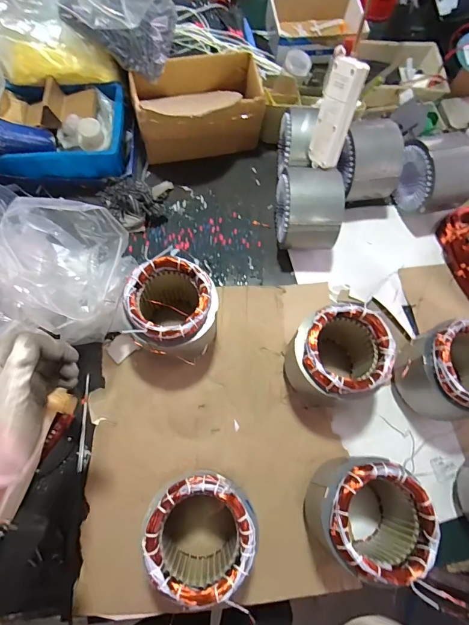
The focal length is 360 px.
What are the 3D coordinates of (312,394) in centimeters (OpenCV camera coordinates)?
(14.7, 15.5, 68.4)

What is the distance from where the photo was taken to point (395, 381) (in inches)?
26.97

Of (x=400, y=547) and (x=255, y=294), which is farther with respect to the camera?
(x=255, y=294)

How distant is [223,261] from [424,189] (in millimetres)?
448

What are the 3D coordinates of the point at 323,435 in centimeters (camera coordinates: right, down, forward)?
(16.4, 22.6, 66.5)

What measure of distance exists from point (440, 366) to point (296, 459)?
29.2 centimetres

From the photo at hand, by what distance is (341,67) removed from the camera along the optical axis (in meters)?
0.612

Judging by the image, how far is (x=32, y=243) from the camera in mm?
540

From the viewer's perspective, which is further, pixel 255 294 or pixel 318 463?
pixel 255 294

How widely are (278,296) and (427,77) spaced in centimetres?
75.1

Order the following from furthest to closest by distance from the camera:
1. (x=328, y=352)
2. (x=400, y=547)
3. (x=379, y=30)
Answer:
1. (x=379, y=30)
2. (x=328, y=352)
3. (x=400, y=547)

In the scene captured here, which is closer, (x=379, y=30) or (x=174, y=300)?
(x=174, y=300)

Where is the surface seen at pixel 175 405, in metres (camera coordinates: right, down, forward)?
(-0.110, 0.173, 0.668)

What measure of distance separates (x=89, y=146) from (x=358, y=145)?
1.838 feet

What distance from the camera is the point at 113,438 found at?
64.7 centimetres

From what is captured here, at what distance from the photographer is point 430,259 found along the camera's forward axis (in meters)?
0.810

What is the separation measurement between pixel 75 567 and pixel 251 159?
893 millimetres

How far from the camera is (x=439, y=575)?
106.8 cm

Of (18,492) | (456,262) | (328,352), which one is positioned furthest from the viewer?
(456,262)

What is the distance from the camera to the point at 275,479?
640 mm

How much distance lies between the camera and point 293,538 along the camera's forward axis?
60.9 centimetres

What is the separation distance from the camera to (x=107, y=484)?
0.626 meters

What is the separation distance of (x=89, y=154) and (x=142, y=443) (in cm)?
58.5
